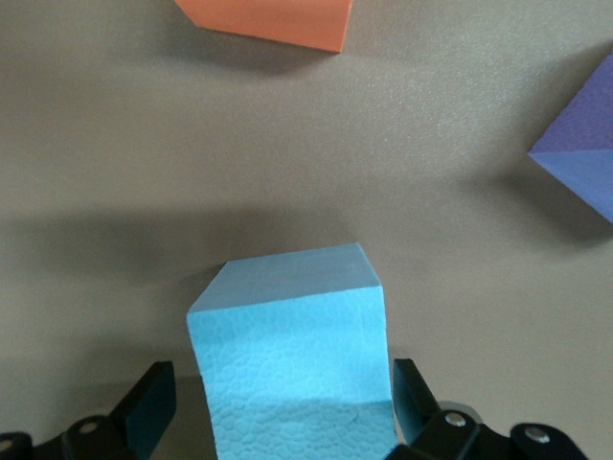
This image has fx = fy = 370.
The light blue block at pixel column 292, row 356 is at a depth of 0.112 meters.
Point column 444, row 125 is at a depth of 0.157 meters.
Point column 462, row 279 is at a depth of 0.169 meters.
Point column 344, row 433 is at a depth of 0.116 meters.
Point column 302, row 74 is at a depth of 0.154 meters.
